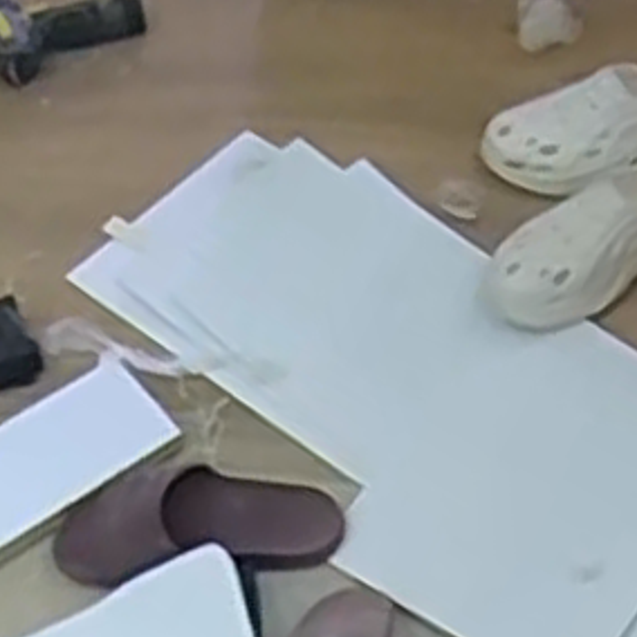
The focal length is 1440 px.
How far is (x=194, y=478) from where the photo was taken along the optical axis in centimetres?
126.3

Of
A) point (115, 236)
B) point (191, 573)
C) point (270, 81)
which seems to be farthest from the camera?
point (270, 81)

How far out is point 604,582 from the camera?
1197 mm

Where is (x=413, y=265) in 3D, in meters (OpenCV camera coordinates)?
(0.097, -0.054, 1.453)

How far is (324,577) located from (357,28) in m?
0.770

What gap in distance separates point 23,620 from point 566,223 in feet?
2.033

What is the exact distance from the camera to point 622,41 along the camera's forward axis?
5.380 feet

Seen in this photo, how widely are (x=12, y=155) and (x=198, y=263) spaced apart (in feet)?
1.012

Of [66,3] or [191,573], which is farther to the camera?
[66,3]

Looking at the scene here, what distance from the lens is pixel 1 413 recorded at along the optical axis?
1405 mm

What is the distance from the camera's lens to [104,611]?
1.203 meters

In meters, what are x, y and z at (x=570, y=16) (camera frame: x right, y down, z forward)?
(0.292, -0.350, 1.641)

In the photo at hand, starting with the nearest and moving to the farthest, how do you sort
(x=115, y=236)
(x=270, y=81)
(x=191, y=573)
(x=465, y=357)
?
(x=191, y=573), (x=465, y=357), (x=115, y=236), (x=270, y=81)

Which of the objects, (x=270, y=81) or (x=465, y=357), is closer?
(x=465, y=357)

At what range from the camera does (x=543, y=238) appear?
138.3 cm

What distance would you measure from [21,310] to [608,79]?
650 mm

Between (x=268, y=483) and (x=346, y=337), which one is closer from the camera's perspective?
(x=268, y=483)

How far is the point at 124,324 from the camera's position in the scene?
1.447m

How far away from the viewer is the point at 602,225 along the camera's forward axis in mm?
1395

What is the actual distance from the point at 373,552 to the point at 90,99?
2.324ft

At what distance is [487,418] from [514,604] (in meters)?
0.191

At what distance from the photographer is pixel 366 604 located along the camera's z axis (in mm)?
1209

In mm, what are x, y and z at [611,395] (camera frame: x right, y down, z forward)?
(271, 72, 1324)
